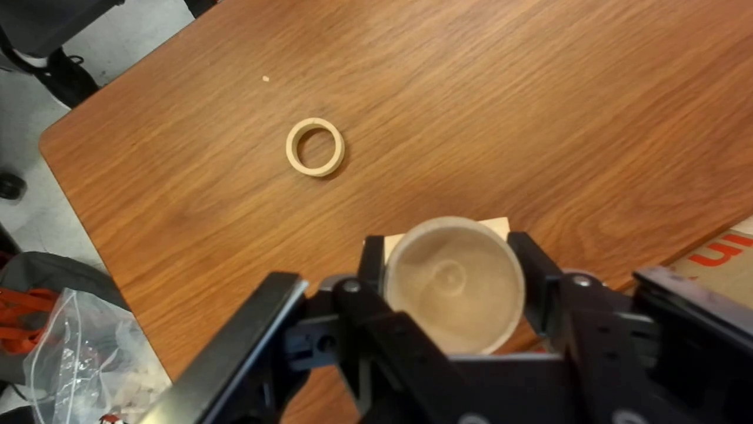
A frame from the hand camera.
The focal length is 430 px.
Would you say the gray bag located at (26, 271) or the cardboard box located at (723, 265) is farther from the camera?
gray bag

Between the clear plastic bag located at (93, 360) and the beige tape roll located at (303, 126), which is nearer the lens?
beige tape roll

